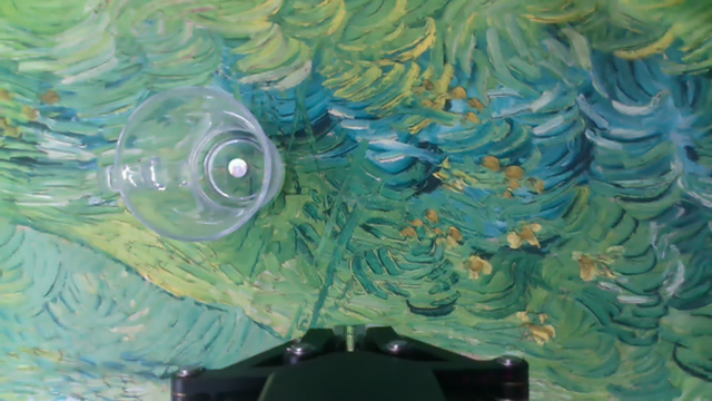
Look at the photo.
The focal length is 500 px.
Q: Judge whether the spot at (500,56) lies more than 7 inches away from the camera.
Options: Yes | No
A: Yes
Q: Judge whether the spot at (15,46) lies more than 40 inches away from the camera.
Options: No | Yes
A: No
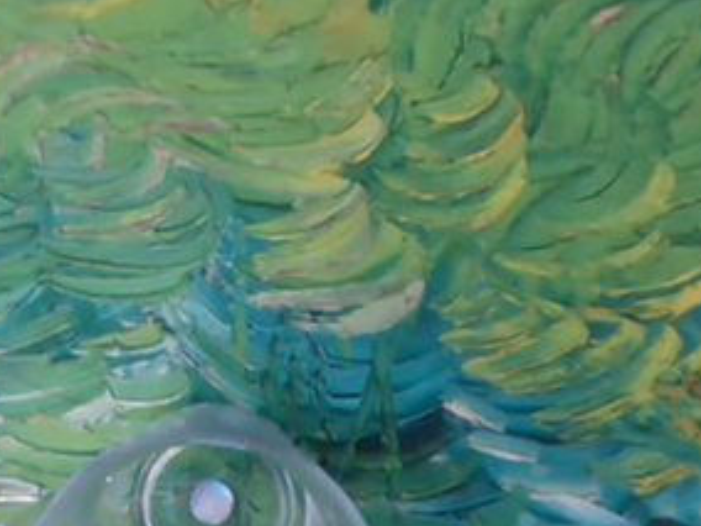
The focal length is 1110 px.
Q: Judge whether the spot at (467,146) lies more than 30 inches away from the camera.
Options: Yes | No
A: No
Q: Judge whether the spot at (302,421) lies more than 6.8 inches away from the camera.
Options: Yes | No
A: Yes
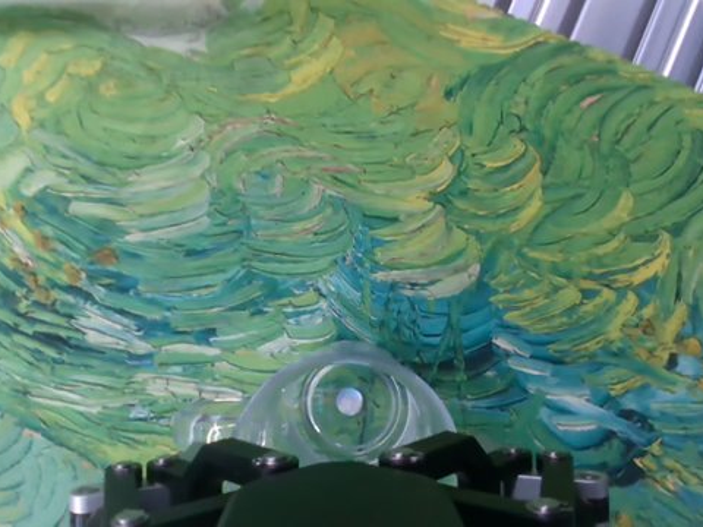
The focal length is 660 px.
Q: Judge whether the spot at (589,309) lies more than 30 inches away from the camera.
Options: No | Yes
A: No
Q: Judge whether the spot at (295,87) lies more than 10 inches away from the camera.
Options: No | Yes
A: Yes
